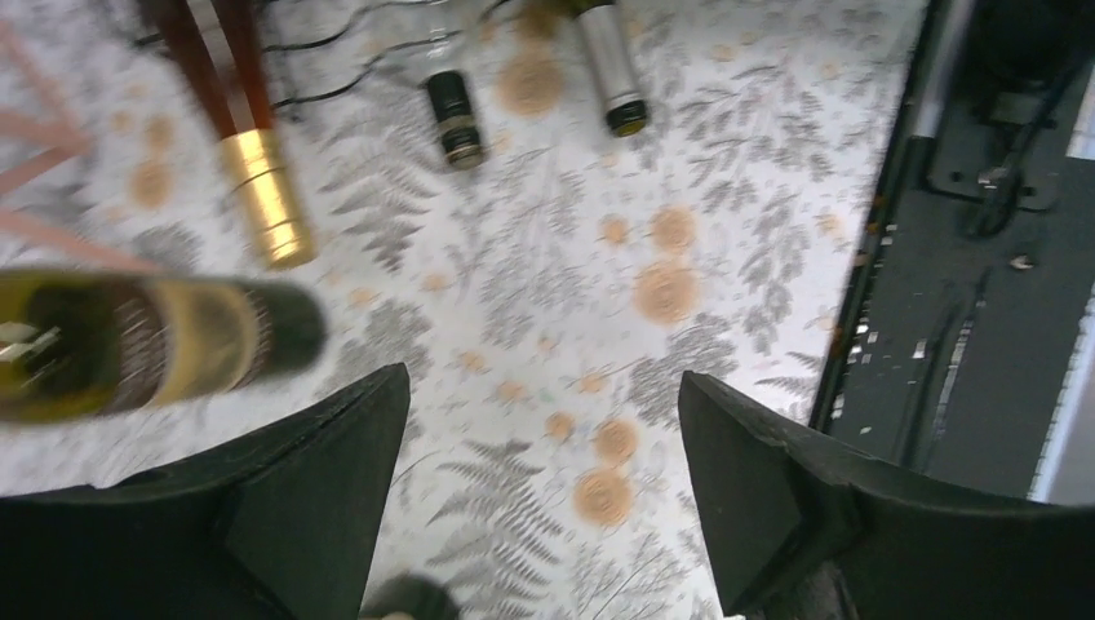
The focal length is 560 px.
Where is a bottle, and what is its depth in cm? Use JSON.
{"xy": [119, 341], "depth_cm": 24.8}
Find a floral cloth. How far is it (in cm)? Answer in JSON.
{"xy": [590, 268], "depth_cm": 38.1}
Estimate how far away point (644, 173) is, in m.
0.373
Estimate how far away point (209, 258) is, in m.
0.432
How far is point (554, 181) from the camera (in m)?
0.384
